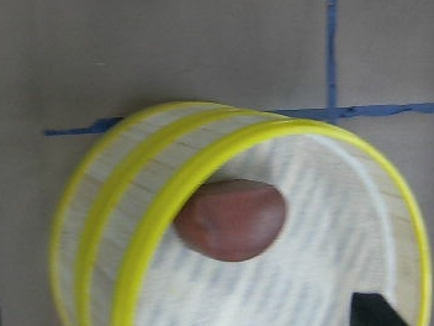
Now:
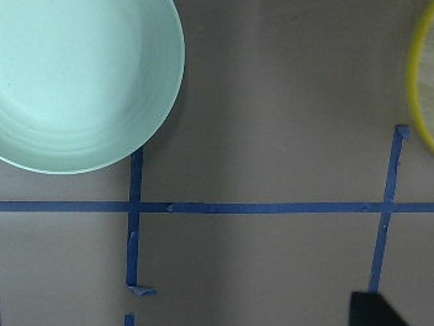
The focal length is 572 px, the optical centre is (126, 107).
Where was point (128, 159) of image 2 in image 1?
out of view
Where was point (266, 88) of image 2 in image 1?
out of view
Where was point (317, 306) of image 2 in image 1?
out of view
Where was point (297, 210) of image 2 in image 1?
out of view
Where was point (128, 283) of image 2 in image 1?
out of view
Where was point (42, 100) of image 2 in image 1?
out of view
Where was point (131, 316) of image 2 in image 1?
out of view
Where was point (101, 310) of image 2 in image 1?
out of view
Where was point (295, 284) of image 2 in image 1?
out of view
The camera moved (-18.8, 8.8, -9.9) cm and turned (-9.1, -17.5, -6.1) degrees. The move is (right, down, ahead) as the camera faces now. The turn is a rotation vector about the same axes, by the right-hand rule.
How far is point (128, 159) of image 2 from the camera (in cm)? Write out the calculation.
Match in image 1: out of view, so can't triangulate
Depth ~ 51.2 cm
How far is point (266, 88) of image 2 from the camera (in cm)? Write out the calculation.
Match in image 1: out of view, so can't triangulate
Depth ~ 50.4 cm
